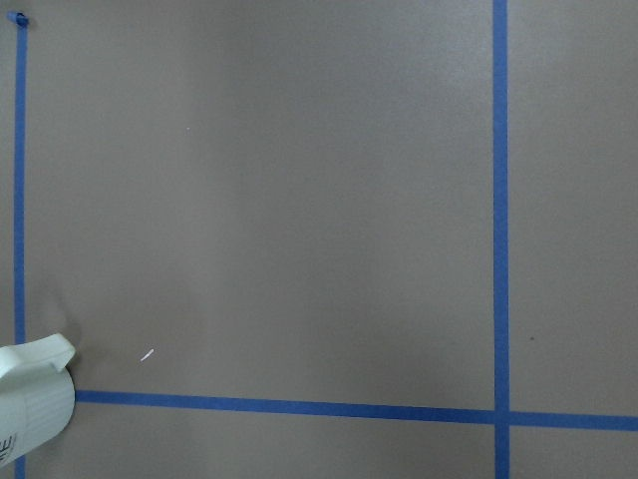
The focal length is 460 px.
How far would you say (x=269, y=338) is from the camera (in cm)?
36.0

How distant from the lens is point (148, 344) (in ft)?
1.237

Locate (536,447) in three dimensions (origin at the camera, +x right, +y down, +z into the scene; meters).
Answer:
(0.155, 0.149, 0.326)

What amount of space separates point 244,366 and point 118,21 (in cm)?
30.8

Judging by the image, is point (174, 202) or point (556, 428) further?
point (174, 202)

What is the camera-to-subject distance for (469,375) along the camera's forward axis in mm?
335

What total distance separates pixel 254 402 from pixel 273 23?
301 mm

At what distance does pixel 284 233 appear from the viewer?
361 mm

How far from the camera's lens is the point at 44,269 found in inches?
15.55

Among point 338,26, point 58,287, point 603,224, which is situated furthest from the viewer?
point 58,287

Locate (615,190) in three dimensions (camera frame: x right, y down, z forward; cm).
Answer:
(20.8, -3.4, 32.3)

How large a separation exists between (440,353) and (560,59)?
0.230 meters

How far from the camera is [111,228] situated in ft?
1.265

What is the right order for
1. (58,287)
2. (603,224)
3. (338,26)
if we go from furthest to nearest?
1. (58,287)
2. (338,26)
3. (603,224)

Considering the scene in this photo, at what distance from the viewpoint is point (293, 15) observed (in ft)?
1.196

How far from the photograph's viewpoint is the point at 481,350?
33.4 centimetres

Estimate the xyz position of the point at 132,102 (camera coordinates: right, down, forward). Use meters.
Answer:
(-0.157, -0.114, 0.385)

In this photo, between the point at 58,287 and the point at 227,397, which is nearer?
the point at 227,397

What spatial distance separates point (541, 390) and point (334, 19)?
1.040 feet

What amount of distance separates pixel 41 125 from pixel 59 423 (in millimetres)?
250

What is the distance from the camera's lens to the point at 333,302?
0.353 m

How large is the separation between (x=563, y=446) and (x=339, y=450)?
0.160 m

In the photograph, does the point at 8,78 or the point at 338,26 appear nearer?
the point at 338,26
